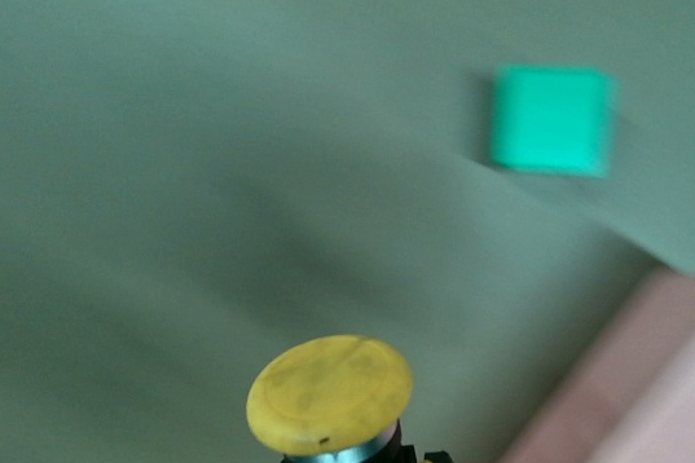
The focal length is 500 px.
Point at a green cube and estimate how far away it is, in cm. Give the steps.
Location: (554, 113)
Edges: (549, 173), (557, 68)
Apparent span = √((557 - 549)² + (173 - 68)²) = 105 px
Actual span ≈ 4.9 cm
Distance from the camera = focal length × actual span / apparent span = 500 × 4.9 / 105 = 23.3 cm
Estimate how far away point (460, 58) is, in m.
0.285
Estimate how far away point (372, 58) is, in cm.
28.9
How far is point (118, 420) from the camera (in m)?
0.358
